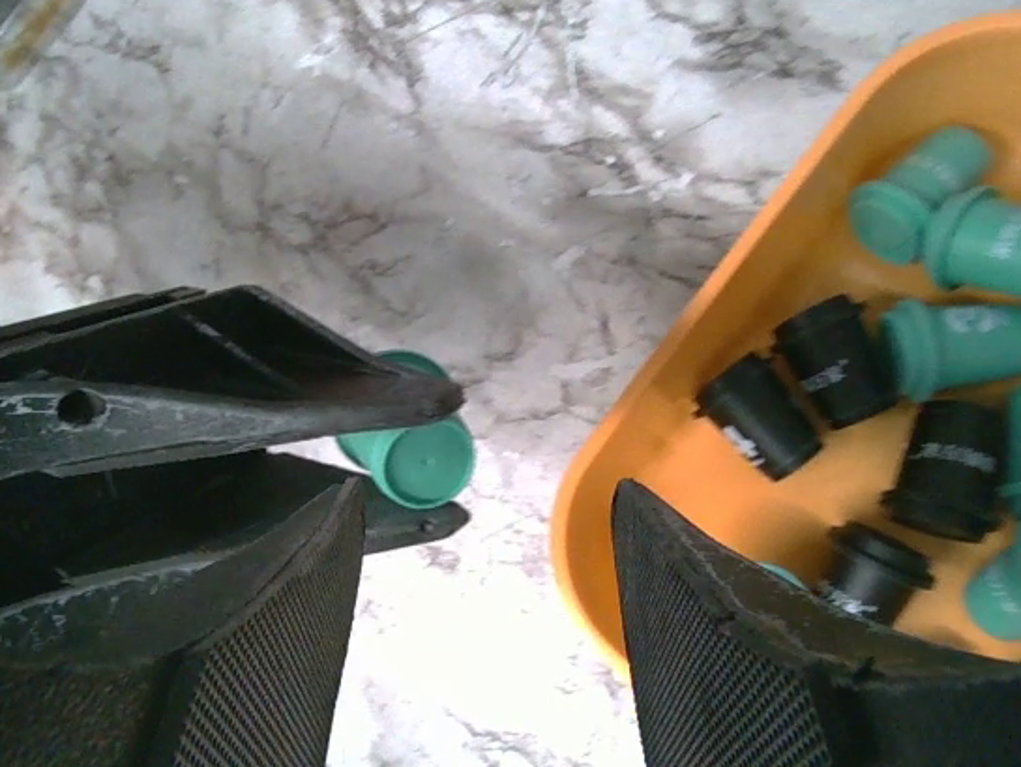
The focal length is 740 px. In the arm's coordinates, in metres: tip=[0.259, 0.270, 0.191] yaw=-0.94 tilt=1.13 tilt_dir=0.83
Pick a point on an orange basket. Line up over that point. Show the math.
Orange basket: at (1008, 74)
Where the gripper would land: (650, 539)
Gap right in the picture ~ 0.134 m
Gap up in the picture ~ 0.143 m
Picture right, in the arm's axes = (cos(yaw), sin(yaw)) = (cos(-0.94), sin(-0.94)) = (0.590, -0.808)
Picture up, in the arm's axes = (-sin(yaw), cos(yaw)) = (0.808, 0.590)
Move = gap right * picture right + gap up * picture up = 0.134 * (0.590, -0.808) + 0.143 * (0.808, 0.590) = (0.195, -0.024) m
Target = tip + move = (0.259, 0.270) + (0.195, -0.024) = (0.454, 0.246) m
Length of the move = sqrt(0.195**2 + (-0.024)**2) = 0.196 m
Lined up to begin with (within 0.02 m)? 0.196 >= 0.02, so no
